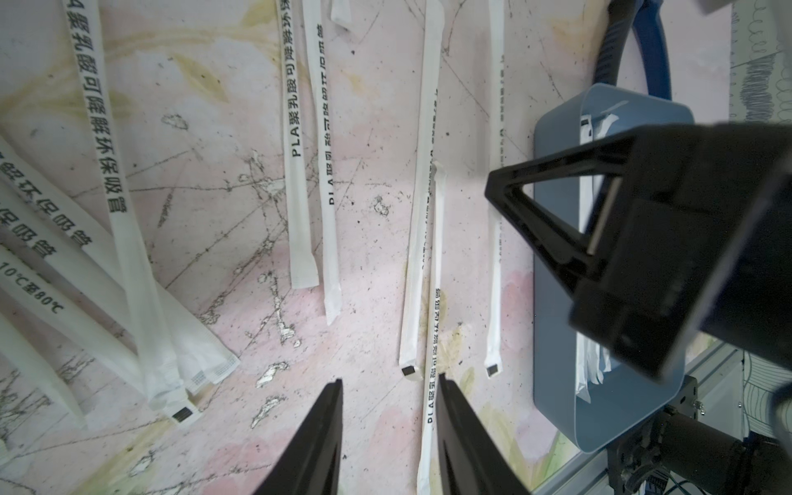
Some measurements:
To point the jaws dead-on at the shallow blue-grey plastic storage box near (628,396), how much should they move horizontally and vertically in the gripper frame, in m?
0.236 metres to the right / 0.165 metres down

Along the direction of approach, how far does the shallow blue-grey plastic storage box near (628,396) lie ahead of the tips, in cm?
11.9 centimetres

